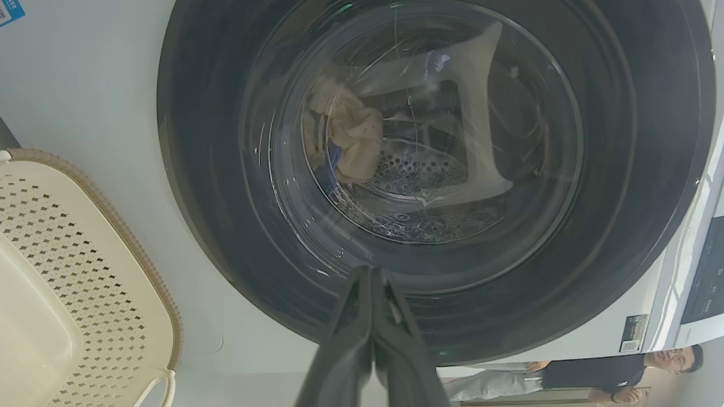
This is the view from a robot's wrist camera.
### Distance to the spot at (217, 100) exceeds distance to the spot at (624, 15) by how much?
Options: 3.2 cm | 6.2 cm
6.2 cm

### Distance to the spot at (553, 195) exceeds distance to the spot at (625, 5) by how much?
Options: 10.4 cm | 21.1 cm | 5.2 cm | 42.5 cm
10.4 cm

### Distance to the spot at (152, 155) exceeds distance to the spot at (322, 40) by how much?
Options: 5.8 cm | 3.4 cm | 2.0 cm | 1.1 cm
5.8 cm

### please estimate depth for the spot at (45, 312)
Options: 115.5 cm | 40.2 cm | 195.8 cm | 68.2 cm
40.2 cm

### How far are the spot at (217, 100) and the spot at (553, 195) from each other?
Options: 19.8 cm | 33.8 cm | 57.6 cm | 11.6 cm
33.8 cm

### How far is the spot at (45, 312) located from the spot at (625, 5)?
Options: 63.1 cm | 39.9 cm | 15.9 cm | 25.2 cm
63.1 cm

